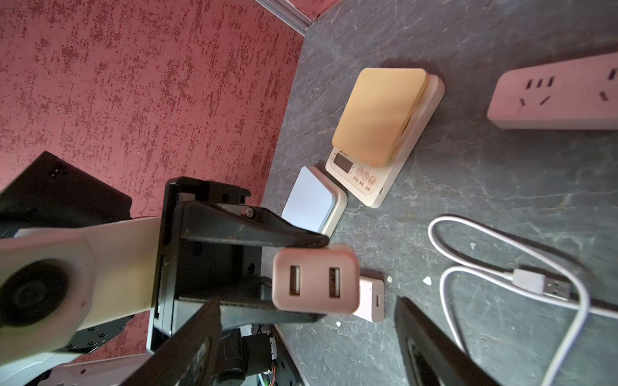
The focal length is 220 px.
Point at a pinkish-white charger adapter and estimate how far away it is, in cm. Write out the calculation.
Pixel: (316, 275)
Opposite edges: (272, 278), (359, 279)
Span in the image = √((359 − 272)² + (279 − 278)²) = 87 px
Physical span ≈ 3.9 cm
Depth = focal length × physical span ÷ span in the image = 220 × 3.9 ÷ 87 = 9.9 cm
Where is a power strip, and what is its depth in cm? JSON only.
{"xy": [531, 102], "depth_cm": 18.0}
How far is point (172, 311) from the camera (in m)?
0.122
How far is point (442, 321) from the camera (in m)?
0.225
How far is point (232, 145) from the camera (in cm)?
64.6
